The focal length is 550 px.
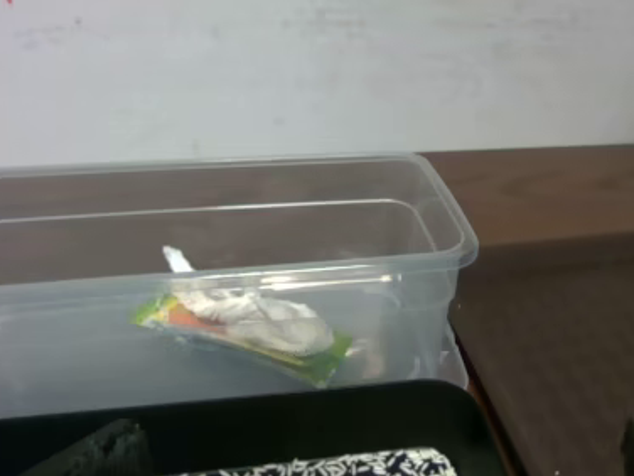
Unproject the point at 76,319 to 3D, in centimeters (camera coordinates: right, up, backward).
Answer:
(-10.4, -3.6, -25.2)

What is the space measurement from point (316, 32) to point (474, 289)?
0.308 m

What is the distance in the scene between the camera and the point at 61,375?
271 mm

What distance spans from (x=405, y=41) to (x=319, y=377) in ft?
1.300

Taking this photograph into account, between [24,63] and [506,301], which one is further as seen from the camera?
[24,63]

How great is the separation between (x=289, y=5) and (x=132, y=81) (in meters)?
0.169

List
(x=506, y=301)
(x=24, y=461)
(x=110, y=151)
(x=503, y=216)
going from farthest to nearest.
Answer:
(x=110, y=151)
(x=503, y=216)
(x=506, y=301)
(x=24, y=461)

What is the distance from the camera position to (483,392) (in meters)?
0.309

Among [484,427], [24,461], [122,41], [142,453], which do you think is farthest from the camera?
[122,41]

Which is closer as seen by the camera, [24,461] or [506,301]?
[24,461]

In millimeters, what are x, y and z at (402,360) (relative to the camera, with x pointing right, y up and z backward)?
(47, -67, -294)

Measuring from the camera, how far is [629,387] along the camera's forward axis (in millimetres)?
302

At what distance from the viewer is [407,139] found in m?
0.608

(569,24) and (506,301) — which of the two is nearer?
(506,301)

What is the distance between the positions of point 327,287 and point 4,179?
218 millimetres

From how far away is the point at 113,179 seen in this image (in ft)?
1.154

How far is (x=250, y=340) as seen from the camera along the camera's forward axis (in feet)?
0.872

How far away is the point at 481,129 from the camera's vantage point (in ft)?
1.994

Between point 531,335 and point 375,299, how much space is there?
0.146 metres

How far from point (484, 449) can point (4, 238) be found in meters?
0.309

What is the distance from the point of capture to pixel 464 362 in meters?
0.333

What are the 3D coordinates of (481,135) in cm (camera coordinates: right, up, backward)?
(18.9, 11.7, -61.3)

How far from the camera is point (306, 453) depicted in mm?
274
